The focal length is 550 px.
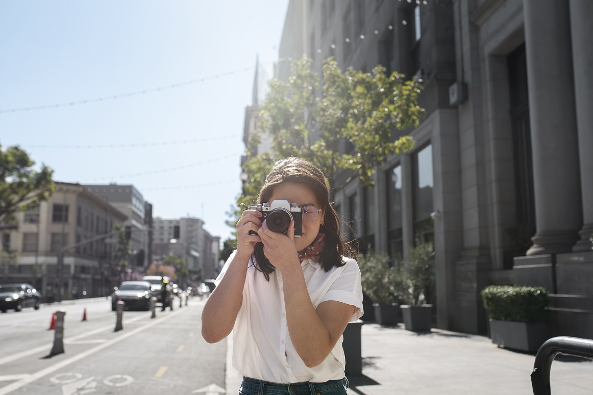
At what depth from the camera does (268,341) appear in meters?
2.25

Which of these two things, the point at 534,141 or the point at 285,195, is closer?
the point at 285,195

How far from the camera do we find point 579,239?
11.8m

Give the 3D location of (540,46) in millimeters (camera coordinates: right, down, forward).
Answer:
(5480, -3389, 12406)

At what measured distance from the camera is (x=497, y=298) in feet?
36.5

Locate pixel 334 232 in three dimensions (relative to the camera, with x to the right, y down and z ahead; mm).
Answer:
(169, 156, 2450)

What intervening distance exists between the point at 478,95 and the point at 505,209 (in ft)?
11.6

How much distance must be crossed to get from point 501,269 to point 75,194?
232 ft

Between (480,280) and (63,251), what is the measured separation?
45.8 metres

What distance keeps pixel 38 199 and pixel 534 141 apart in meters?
38.6

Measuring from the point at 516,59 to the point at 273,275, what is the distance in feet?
50.8

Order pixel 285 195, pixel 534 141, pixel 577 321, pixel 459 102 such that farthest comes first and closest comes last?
pixel 459 102
pixel 534 141
pixel 577 321
pixel 285 195

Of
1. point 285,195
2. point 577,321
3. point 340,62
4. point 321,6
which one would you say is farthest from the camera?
point 321,6

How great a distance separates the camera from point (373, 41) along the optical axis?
81.4 ft

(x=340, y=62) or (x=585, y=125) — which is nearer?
(x=585, y=125)

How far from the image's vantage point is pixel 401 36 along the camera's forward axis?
21467 mm

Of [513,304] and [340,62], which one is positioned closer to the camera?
[513,304]

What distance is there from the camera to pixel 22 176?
39.9 m

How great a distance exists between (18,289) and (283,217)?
39.0 meters

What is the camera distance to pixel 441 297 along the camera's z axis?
17.0 m

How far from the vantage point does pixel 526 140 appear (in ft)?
49.6

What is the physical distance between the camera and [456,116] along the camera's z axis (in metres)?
17.3

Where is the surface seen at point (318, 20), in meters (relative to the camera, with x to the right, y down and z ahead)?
(1.59, -12.73, 39.65)
